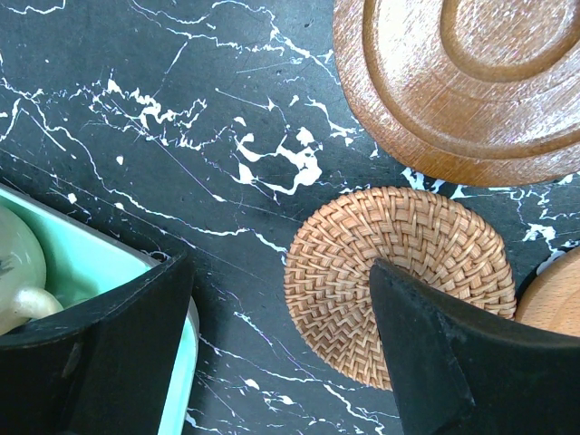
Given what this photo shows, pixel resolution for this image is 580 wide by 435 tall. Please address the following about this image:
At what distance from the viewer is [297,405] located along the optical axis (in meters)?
0.201

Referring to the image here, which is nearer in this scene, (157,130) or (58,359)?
(58,359)

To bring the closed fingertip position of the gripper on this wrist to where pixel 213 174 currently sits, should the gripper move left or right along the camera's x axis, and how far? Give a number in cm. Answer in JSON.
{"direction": "left", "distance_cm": 3.2}

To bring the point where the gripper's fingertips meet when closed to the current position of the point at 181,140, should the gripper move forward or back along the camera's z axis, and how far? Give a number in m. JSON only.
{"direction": "forward", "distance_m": 0.023}

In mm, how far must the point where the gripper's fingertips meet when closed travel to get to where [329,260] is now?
24

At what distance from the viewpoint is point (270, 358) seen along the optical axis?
0.196 metres

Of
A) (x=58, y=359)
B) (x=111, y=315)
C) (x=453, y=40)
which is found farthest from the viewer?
(x=453, y=40)

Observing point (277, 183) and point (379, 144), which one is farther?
point (277, 183)

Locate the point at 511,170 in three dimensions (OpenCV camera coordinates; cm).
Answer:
(7.6, -1.6, 11.8)

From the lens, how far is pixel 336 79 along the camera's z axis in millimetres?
139

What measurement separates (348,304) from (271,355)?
6.1cm

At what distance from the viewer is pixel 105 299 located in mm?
96

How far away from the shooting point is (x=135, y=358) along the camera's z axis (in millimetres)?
95

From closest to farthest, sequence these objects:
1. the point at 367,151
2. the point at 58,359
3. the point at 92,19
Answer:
the point at 58,359 → the point at 367,151 → the point at 92,19

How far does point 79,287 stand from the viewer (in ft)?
0.747

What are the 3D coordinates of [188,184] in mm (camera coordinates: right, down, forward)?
(-47, -18, 178)

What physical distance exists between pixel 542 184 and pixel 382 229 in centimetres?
5.8

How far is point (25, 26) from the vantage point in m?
0.183

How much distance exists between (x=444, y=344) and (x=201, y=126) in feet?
0.442

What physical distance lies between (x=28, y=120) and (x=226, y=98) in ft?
0.429

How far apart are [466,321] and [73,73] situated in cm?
20.6

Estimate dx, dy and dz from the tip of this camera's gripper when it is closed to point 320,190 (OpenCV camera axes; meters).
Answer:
(0.018, -0.032, 0.006)

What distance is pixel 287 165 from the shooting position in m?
0.157

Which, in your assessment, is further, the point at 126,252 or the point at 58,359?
the point at 126,252

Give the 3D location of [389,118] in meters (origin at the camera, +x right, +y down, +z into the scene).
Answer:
(0.038, -0.036, 0.126)

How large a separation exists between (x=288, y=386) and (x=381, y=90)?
0.528ft

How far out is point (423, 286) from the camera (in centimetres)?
10.7
